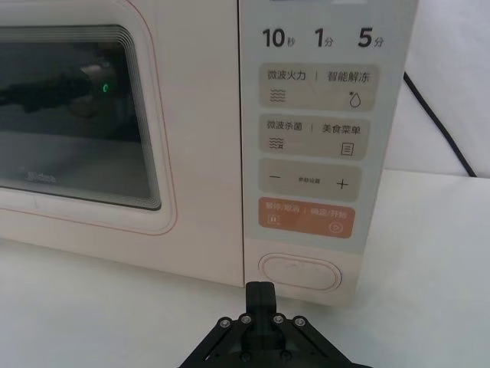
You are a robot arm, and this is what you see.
how long is the button at column 298, row 271
I need it in centimetres. No need to be exact. 6
Distance between the orange key at column 306, row 217 and the button at column 298, row 271 please
I need it in centimetres. No need to be exact. 5
How long is the orange key at column 306, row 217 in reality, in centimetres? No need to be exact. 6
Quick one: depth of the orange key at column 306, row 217, in centimetres? No need to be exact. 19
